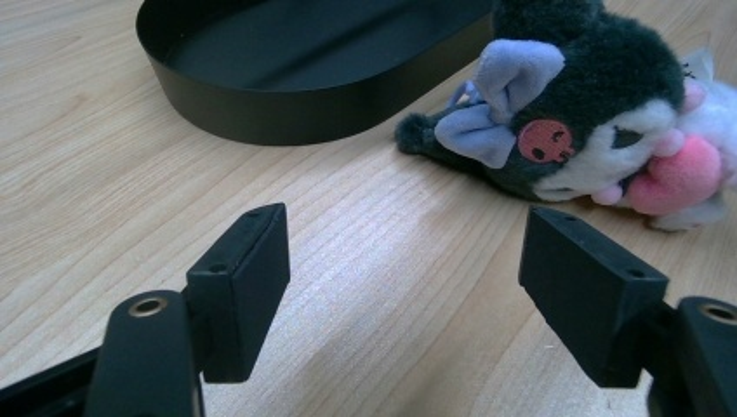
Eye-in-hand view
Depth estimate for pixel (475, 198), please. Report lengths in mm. 165 mm
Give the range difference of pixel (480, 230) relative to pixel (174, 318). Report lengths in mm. 95 mm
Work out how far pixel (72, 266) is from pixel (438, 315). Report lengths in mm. 136 mm
